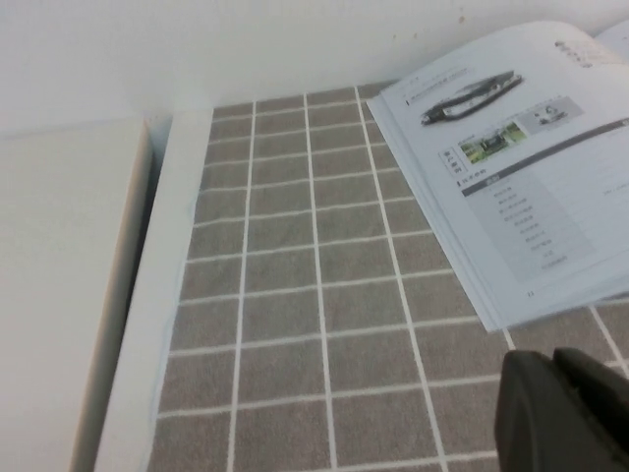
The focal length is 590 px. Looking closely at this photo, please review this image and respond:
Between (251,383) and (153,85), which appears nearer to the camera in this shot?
(251,383)

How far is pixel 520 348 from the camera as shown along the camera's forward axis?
1.036 feet

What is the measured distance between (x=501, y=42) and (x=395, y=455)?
0.39 metres

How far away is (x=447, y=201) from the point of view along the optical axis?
412 mm

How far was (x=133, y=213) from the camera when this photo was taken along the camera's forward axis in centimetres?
47.7

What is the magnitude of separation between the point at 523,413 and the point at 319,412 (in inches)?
8.64

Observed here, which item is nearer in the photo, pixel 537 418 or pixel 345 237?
pixel 537 418

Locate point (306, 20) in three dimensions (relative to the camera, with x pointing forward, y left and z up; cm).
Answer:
(53.1, 0.4, 19.9)

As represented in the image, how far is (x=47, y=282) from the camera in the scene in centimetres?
41.3

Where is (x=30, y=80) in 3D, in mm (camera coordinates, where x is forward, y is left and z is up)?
(548, 256, 150)

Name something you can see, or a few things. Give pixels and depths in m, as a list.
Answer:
- white ledge [148,296]: 0.388 m

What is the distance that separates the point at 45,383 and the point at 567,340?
0.954ft

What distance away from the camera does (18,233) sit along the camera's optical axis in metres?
0.46

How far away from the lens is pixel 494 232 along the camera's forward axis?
1.231 ft

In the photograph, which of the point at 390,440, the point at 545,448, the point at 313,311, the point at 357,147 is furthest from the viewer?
the point at 357,147

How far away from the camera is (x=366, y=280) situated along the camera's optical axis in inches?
14.56

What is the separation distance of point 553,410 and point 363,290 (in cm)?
27.8

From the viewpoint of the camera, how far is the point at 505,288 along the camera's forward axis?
345 millimetres
